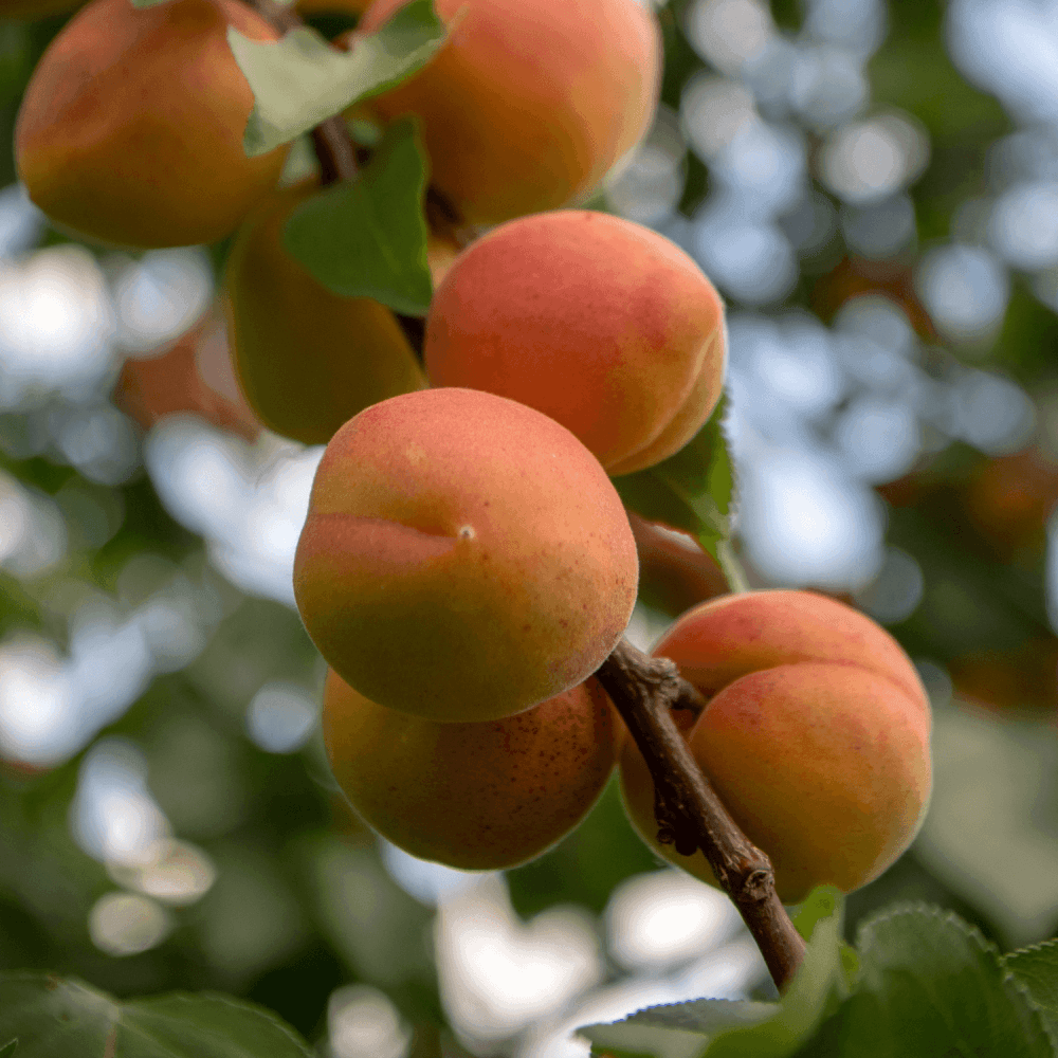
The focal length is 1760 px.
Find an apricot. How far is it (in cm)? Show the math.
Pixel: (462, 557)
Endpoints: (313, 487), (621, 633)
Size in pixels = sqrt((621 - 313)^2 + (633 - 487)^2) = 341 px
True size: about 4.8 cm
Depth = focal length * true size / size in pixels = 1760 * 4.8 / 341 = 24.8 cm
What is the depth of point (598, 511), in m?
0.255
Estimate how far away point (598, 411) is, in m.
0.287
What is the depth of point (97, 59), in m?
0.330
